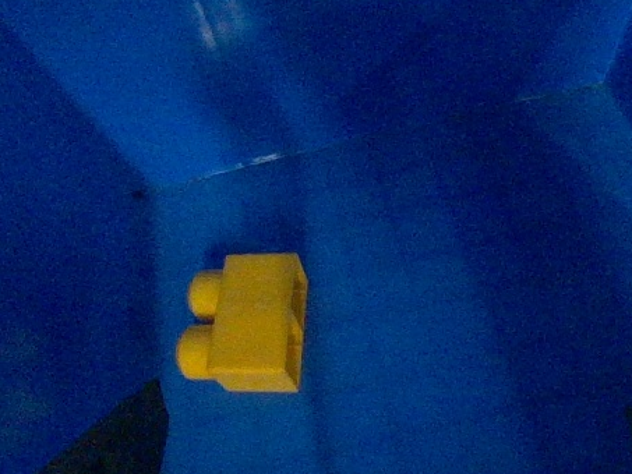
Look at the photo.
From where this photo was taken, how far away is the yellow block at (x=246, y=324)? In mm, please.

261

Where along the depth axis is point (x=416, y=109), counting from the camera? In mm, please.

345

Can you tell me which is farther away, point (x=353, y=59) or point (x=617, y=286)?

point (x=353, y=59)

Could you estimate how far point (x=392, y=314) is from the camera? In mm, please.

291

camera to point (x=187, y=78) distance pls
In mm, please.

305

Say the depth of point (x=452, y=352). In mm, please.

274

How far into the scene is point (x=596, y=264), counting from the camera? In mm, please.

286

